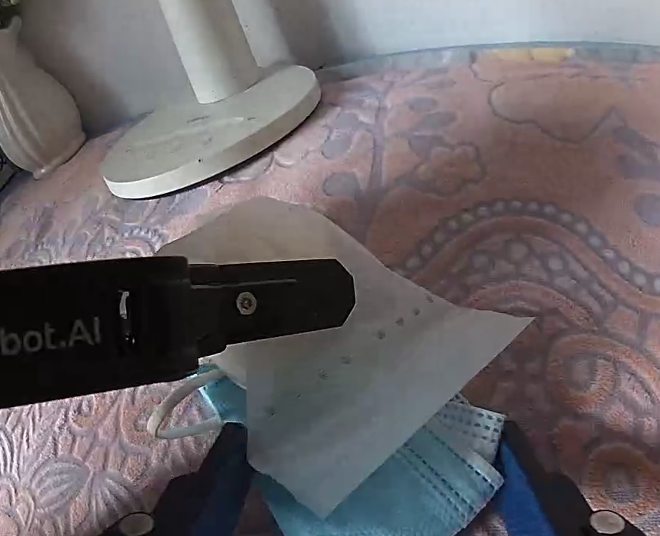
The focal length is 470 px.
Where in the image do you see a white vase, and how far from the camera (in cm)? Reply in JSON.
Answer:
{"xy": [32, 111], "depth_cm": 37.6}

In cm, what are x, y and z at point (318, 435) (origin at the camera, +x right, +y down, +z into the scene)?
(-0.3, 3.8, 10.1)

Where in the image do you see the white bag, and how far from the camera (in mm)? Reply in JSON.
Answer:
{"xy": [360, 382], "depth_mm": 108}

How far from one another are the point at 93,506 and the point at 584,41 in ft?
1.272

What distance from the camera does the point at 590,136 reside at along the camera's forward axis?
178 mm

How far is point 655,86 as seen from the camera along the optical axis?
0.194 metres

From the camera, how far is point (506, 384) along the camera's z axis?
0.123 metres

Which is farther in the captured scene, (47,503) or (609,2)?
(609,2)

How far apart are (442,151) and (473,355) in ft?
0.391

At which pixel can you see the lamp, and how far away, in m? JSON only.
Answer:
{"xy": [210, 141], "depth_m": 0.252}

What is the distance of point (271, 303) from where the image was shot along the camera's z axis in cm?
10.3

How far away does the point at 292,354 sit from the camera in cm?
11.6

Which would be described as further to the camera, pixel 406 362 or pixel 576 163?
pixel 576 163

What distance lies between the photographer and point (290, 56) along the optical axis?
0.355 m

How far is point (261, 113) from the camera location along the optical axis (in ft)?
0.846

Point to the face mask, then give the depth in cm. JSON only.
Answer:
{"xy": [383, 533], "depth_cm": 9.0}

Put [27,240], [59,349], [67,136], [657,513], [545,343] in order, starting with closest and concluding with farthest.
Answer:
1. [59,349]
2. [657,513]
3. [545,343]
4. [27,240]
5. [67,136]

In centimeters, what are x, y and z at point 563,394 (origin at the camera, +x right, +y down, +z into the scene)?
(6.5, 3.5, 11.4)

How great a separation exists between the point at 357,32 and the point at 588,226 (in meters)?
0.252

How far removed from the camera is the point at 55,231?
0.941ft

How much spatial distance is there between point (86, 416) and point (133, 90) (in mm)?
358
